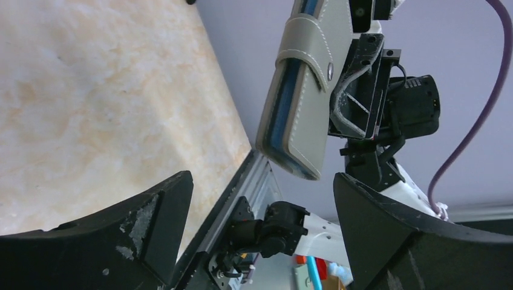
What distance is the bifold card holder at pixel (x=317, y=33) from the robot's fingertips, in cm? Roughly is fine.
Approximately 8 centimeters.
